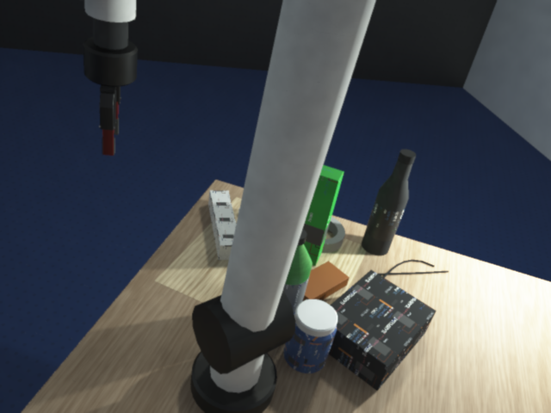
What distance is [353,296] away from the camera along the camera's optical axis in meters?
0.841

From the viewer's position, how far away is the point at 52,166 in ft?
8.268

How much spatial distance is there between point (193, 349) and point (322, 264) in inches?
11.98

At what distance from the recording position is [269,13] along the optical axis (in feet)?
12.673

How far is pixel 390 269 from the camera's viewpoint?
1003mm

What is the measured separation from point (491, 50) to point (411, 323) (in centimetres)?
405.3

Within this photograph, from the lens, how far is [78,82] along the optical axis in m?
3.381

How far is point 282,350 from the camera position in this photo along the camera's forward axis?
80.0cm

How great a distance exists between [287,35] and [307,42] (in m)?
0.020

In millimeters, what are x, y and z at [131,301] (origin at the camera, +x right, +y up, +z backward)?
(-243, -160, -833)

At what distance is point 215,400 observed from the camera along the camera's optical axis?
26.39 inches

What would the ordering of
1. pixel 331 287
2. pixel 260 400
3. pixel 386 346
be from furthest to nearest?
pixel 331 287, pixel 386 346, pixel 260 400

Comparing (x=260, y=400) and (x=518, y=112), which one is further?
(x=518, y=112)

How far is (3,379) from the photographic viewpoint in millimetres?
1544

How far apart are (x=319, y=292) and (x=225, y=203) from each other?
0.288 m

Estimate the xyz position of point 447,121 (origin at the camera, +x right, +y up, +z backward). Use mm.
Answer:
(1333, 658, -3847)

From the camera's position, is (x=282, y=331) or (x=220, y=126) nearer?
(x=282, y=331)
